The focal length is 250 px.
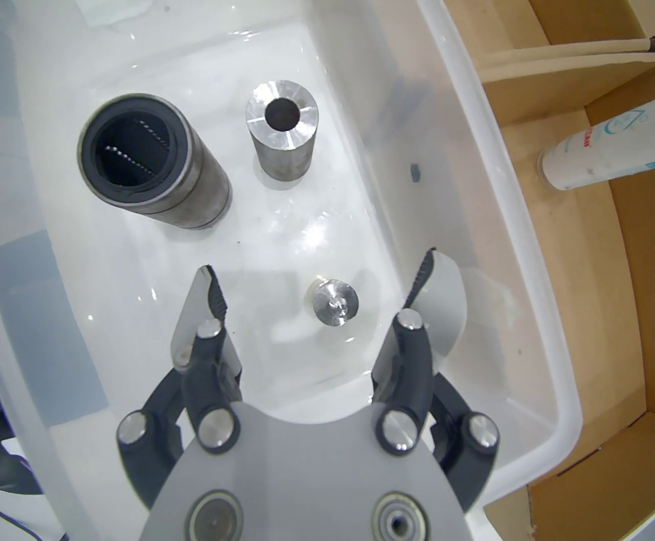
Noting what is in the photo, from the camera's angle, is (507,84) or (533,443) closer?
(533,443)

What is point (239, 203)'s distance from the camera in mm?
176

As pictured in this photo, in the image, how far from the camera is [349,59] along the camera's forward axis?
0.491ft

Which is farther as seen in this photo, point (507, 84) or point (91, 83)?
point (91, 83)

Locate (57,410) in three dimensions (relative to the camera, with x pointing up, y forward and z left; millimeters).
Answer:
(-110, 168, 191)

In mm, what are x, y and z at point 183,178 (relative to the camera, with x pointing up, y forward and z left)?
(37, 106, 57)

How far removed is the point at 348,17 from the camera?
131 mm

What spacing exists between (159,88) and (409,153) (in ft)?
0.596

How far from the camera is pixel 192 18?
0.499 ft

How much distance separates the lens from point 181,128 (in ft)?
0.340

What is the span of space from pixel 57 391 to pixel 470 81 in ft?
1.002

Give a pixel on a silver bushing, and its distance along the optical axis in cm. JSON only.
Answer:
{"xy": [283, 128], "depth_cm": 13.2}

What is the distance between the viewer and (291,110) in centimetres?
12.8

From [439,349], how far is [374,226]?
114 millimetres

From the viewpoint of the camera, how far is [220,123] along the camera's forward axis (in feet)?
0.571

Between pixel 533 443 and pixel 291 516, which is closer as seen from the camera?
pixel 291 516

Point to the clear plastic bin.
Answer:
[492,169]

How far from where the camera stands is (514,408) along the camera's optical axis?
0.108 m

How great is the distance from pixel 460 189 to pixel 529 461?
0.379 feet

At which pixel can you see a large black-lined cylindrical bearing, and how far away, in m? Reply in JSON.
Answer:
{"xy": [153, 159], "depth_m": 0.130}
